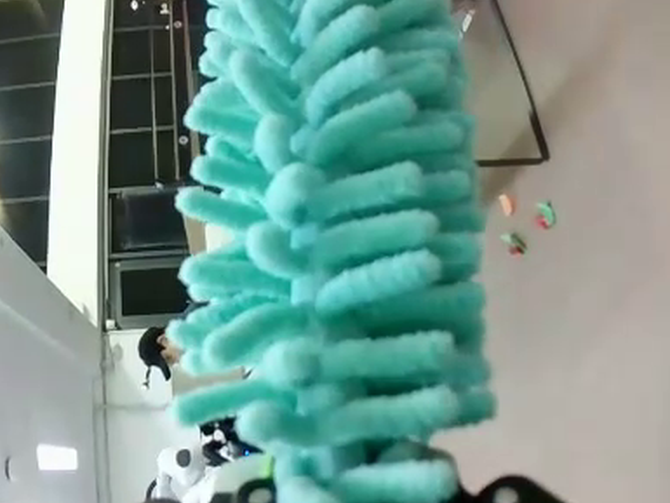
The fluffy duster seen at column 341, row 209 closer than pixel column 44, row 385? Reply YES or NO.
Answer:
YES
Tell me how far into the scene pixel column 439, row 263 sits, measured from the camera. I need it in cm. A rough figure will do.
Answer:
10 cm
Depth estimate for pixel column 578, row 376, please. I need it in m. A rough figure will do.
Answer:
0.53 m
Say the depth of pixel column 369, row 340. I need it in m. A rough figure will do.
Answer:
0.10 m
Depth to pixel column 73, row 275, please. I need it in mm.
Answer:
5339 mm
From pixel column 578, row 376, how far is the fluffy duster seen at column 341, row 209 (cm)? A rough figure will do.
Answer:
50 cm
